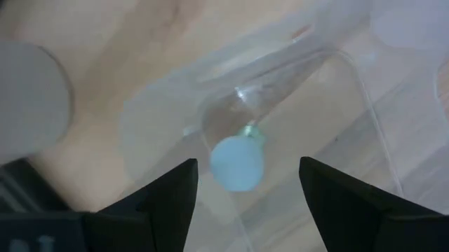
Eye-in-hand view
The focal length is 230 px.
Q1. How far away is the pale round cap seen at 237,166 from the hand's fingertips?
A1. Roughly 0.7 cm.

